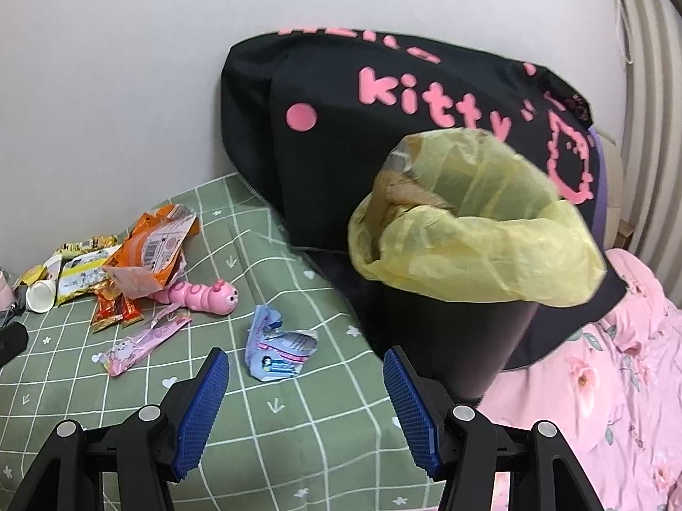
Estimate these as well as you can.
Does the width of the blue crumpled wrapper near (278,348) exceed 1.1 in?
Yes.

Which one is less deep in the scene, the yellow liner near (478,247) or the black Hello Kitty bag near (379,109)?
The yellow liner.

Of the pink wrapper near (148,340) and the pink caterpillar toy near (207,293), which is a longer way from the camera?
The pink caterpillar toy.

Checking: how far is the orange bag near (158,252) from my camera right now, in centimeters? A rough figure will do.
32 cm.

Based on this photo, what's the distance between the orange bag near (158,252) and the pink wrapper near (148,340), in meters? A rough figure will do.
0.10 m.

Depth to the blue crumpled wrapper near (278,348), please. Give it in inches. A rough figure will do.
11 in.

